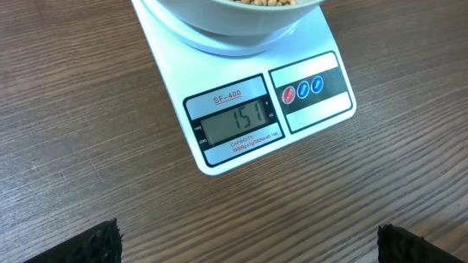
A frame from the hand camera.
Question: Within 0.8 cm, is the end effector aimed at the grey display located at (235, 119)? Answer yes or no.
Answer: No.

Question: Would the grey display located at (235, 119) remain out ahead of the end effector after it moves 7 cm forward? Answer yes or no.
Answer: Yes.

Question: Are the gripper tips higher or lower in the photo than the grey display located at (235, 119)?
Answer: Lower.

